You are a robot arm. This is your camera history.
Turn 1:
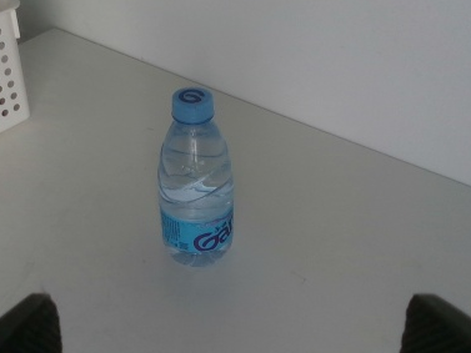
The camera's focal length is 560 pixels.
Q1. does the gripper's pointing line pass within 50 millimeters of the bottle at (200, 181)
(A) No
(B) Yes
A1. A

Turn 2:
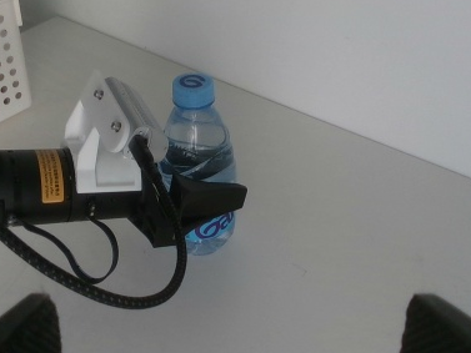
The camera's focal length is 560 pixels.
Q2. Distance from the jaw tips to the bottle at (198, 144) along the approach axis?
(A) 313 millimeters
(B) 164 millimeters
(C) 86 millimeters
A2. A

